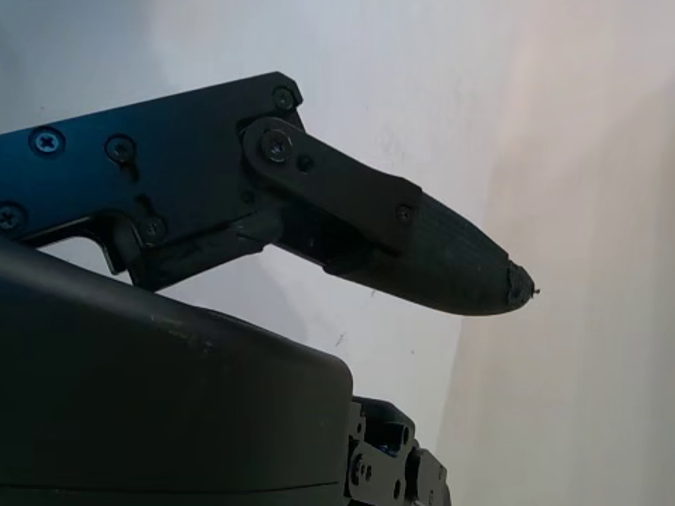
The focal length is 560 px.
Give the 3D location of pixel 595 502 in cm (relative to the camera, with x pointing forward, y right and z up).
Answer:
(72.8, 32.6, -31.6)

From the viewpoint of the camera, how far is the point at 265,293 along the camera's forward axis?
31.1cm

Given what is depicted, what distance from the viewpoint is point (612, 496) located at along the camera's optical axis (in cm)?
72.2

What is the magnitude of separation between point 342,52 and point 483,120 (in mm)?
271

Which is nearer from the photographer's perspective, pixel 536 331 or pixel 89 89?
pixel 89 89

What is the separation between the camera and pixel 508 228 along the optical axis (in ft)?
3.014

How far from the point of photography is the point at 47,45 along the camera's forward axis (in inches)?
7.97

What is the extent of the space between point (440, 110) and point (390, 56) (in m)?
0.100

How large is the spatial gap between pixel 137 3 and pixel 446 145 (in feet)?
1.113

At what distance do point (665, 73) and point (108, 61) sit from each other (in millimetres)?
924

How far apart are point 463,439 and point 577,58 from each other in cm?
67.2

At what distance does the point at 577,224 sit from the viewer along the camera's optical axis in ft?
2.839

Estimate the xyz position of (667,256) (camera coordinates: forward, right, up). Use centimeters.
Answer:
(78.9, 46.1, -0.4)

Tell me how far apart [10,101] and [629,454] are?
790mm

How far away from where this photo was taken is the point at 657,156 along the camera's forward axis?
84.1 centimetres

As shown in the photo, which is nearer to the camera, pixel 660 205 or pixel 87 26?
pixel 87 26

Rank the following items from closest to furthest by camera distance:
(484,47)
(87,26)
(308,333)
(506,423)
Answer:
(87,26) < (308,333) < (484,47) < (506,423)

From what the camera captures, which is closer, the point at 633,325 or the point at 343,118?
the point at 343,118

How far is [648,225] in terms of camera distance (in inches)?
32.08

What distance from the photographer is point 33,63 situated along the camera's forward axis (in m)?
0.198

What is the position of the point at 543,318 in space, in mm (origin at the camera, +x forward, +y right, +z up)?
(842, 306, -97)

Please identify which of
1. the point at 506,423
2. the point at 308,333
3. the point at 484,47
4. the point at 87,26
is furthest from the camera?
the point at 506,423

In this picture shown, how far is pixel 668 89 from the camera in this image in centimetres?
86.8
